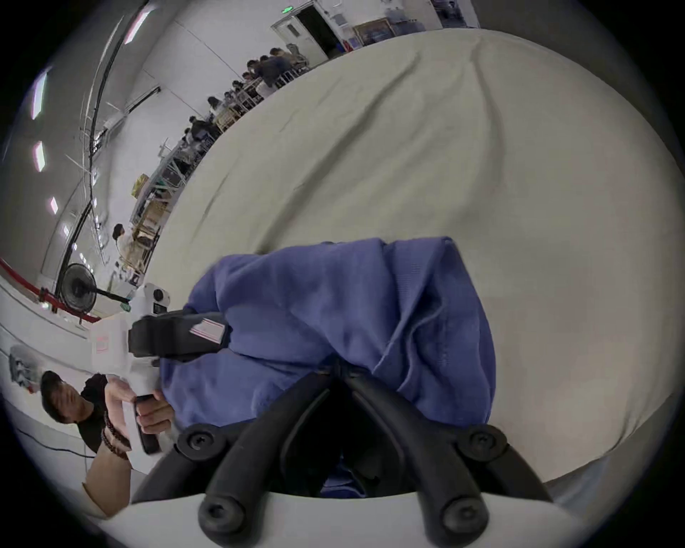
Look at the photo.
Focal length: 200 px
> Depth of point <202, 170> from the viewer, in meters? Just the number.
0.764
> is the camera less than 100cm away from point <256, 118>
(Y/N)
Y
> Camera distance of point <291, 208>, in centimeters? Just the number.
20.8
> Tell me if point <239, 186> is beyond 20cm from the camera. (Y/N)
Y
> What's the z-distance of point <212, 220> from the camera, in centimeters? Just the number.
33.7
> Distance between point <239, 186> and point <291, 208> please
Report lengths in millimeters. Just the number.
206
